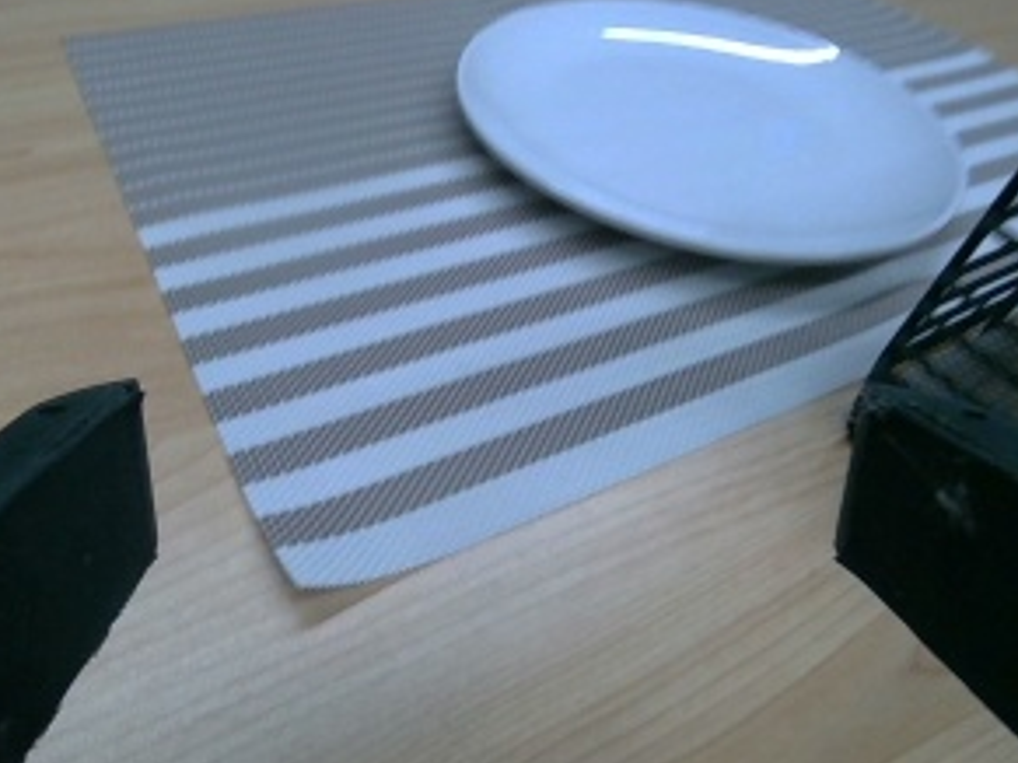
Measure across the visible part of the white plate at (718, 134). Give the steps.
Real size: about 19.5 cm
Edges: (459, 67), (961, 192)
Size in the image = sqrt((961 - 459)^2 + (192 - 67)^2) = 517 px
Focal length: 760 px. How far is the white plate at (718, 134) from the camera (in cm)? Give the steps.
Distance from the camera = focal length * real size / size in the image = 760 * 19.5 / 517 = 28.7 cm
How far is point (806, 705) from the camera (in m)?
0.162
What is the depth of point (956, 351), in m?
0.242
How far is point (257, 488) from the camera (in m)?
0.188
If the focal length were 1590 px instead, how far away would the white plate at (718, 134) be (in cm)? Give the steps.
Distance from the camera = focal length * real size / size in the image = 1590 * 19.5 / 517 = 60.0 cm
